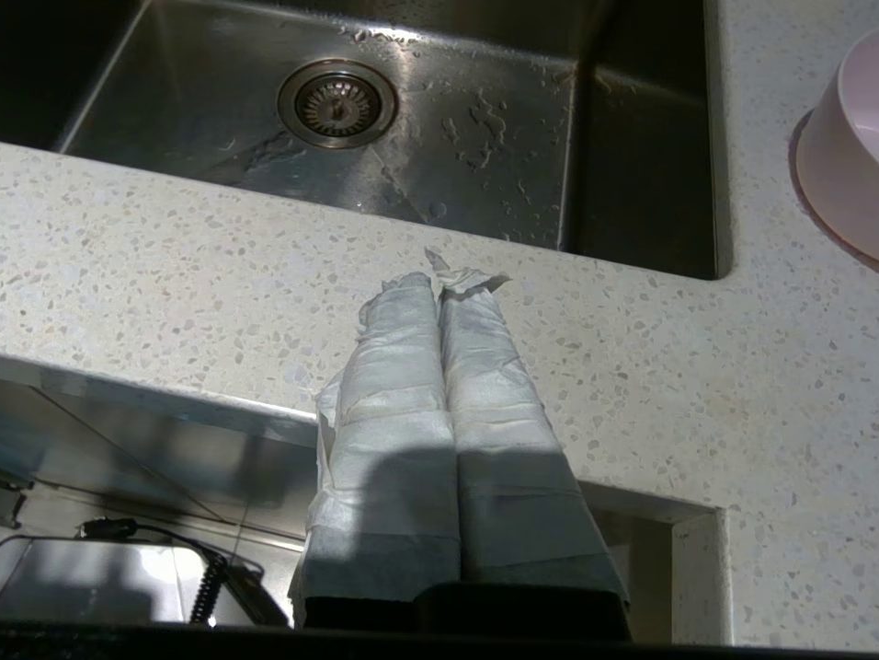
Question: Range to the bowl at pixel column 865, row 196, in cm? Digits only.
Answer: 24.2

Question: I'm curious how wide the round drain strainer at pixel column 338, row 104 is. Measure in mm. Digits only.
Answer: 118

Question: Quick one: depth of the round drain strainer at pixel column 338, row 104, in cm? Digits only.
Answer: 60.2

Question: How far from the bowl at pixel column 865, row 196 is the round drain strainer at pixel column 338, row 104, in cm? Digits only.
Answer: 46.6

